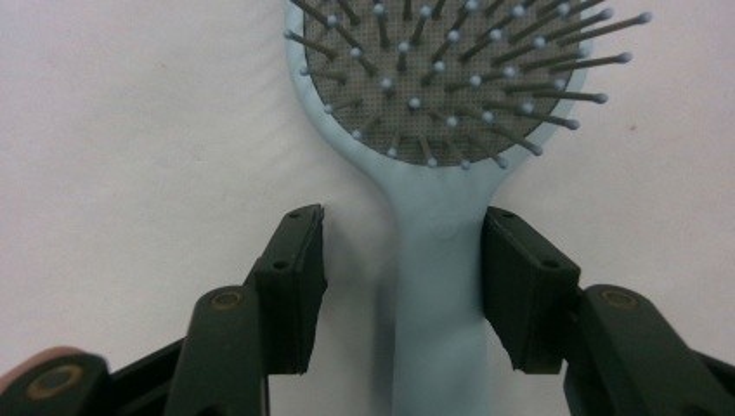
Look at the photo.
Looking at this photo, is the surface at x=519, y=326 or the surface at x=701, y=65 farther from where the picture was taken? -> surface at x=701, y=65
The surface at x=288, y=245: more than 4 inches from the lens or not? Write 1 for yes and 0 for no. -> 0
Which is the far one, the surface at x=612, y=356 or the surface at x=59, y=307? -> surface at x=59, y=307
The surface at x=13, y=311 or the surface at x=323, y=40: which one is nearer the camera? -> surface at x=323, y=40
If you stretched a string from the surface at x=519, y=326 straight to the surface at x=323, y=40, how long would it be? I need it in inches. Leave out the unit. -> 2.8
